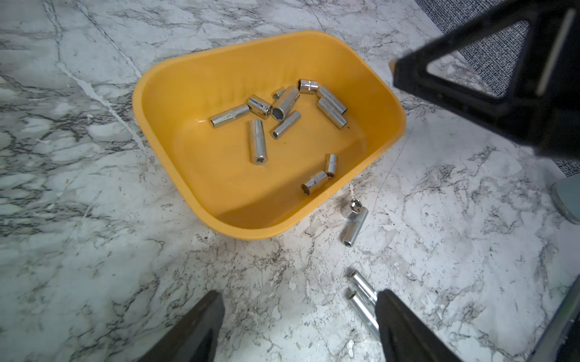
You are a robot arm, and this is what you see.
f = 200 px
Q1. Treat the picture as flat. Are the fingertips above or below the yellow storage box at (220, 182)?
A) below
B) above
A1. A

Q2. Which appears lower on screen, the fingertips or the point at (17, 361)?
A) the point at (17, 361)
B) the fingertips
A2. A

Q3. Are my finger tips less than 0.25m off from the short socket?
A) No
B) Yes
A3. B

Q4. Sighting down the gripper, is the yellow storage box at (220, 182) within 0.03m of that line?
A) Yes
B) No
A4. B

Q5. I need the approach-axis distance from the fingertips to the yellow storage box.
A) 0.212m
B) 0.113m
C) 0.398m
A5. B

